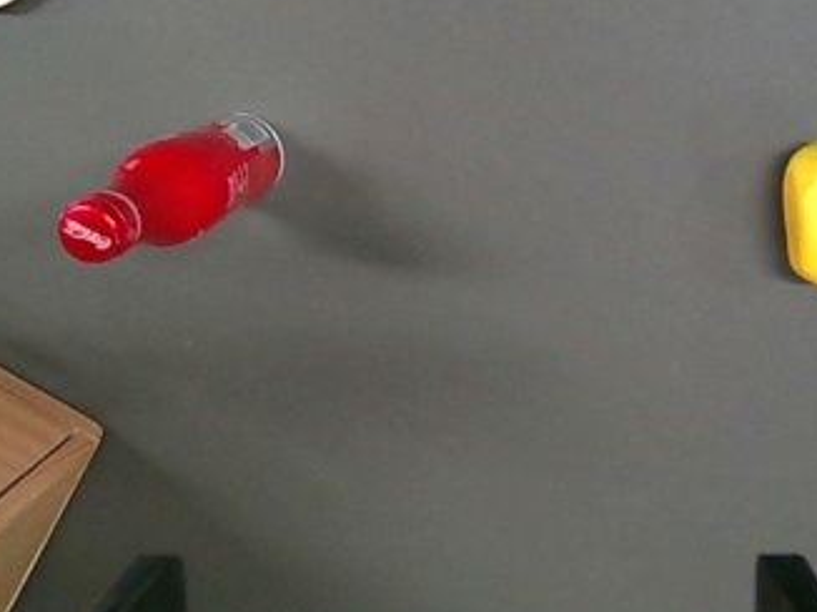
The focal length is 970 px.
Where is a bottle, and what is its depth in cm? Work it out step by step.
Location: (189, 179)
Edges: (148, 147), (193, 236)
Size in pixels = √((193 - 148)² + (236 - 147)²) = 100 px
Actual size ≈ 4.8 cm
Distance = focal length × actual size / size in pixels = 970 × 4.8 / 100 = 46.6 cm
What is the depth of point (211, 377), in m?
0.615
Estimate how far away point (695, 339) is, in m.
0.591
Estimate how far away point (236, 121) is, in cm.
55.5
